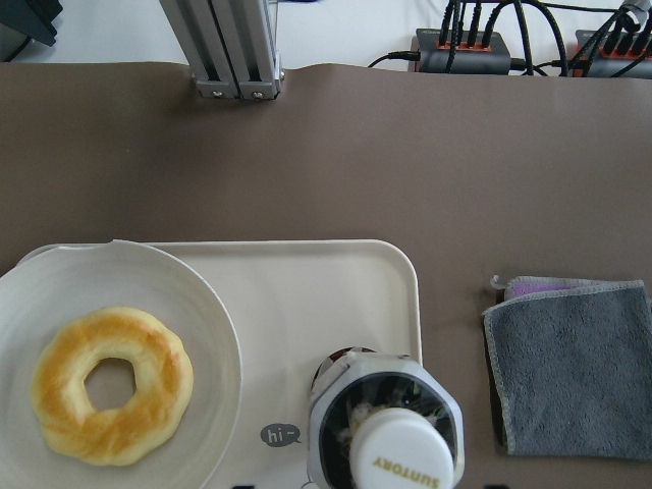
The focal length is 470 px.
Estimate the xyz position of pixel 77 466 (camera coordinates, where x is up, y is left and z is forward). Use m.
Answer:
(-0.156, 0.174, 0.328)

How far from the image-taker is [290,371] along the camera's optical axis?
0.350m

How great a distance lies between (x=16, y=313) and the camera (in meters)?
0.338

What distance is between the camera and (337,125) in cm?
39.3

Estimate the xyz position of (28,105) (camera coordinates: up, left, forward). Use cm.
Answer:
(11.6, 25.2, 39.5)

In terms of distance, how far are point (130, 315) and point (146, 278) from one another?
34 millimetres

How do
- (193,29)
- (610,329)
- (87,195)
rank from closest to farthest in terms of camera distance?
1. (193,29)
2. (610,329)
3. (87,195)

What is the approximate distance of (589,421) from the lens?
33.6 cm

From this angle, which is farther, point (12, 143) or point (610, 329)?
point (12, 143)

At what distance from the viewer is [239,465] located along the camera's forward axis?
1.103 feet

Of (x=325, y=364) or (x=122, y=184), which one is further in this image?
(x=122, y=184)

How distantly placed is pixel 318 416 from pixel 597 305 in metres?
0.269

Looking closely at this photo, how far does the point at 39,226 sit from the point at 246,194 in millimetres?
165

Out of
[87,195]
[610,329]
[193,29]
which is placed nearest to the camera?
[193,29]

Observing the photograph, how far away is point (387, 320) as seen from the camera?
14.10 inches

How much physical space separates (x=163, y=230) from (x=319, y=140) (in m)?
0.145

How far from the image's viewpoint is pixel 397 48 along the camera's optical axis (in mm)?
531

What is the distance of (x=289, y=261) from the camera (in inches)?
14.45

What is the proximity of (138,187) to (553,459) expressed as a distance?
0.377 meters

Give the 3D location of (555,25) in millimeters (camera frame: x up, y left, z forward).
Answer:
(205, -216, 444)

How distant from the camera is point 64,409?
0.309 m

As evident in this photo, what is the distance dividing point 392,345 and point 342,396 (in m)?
0.185

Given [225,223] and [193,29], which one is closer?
[193,29]
